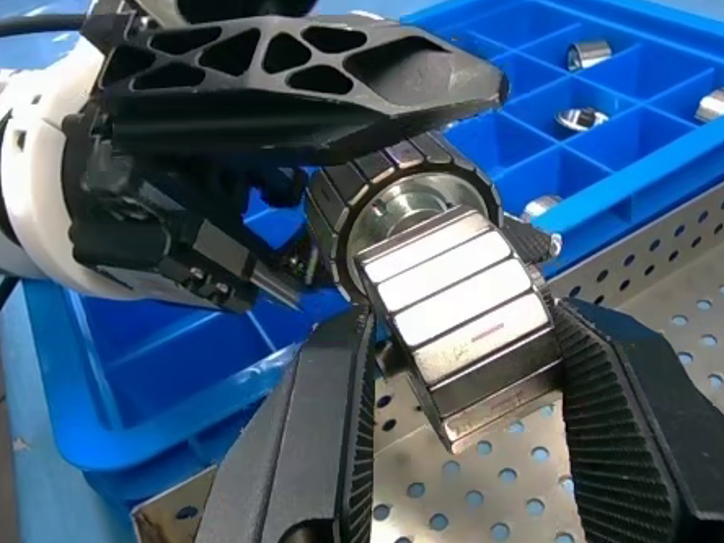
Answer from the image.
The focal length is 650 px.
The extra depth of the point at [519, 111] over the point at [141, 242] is 7.7 in.
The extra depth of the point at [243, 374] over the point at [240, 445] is 5.4 in.
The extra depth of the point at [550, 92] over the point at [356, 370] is 10.6 in.
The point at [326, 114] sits 4.1 in from the camera.
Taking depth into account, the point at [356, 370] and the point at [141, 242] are 3.5 in apart.
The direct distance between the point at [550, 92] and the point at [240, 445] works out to 12.8 in.
